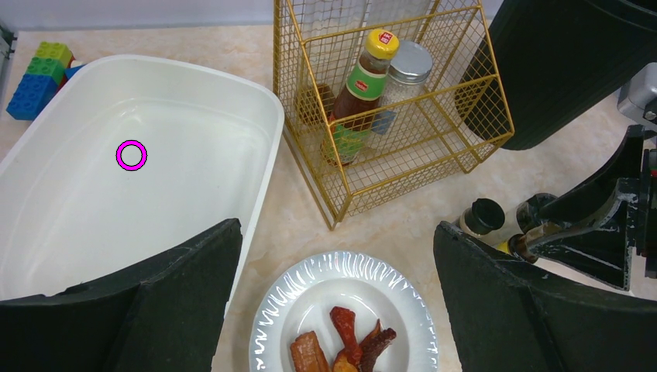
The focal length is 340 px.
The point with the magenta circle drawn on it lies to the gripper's left.
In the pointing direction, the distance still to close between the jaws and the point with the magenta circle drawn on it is 25.0 centimetres.
